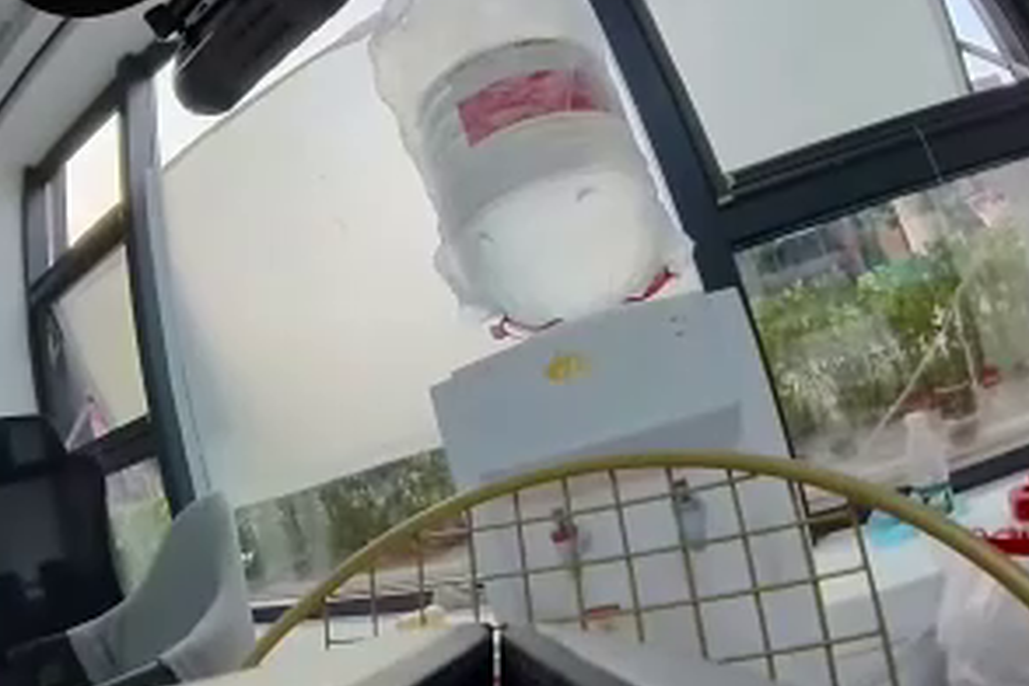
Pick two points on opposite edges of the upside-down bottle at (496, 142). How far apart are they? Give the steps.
Physical size ≈ 23.1 cm
Endpoints: (420, 173), (618, 93)
Size in pixels = √((618 − 420)² + (173 − 93)²) = 214 px
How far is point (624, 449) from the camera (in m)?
0.412
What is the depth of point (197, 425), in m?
1.630
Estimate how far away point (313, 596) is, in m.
0.370
